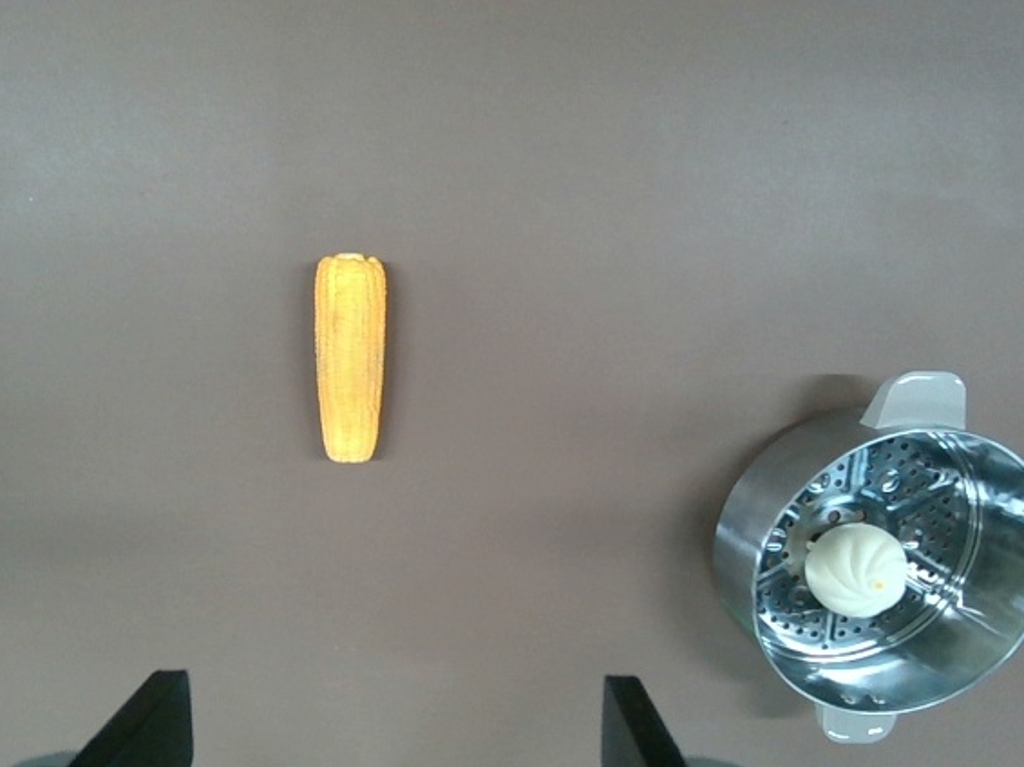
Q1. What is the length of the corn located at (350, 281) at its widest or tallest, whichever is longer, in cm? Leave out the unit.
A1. 15.3

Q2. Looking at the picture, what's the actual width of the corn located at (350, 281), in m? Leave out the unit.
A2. 0.047

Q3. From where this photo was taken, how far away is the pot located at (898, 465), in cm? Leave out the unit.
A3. 58.1

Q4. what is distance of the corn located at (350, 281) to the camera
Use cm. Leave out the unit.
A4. 49.3

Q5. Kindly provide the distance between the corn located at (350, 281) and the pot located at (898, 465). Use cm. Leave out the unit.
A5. 47.4

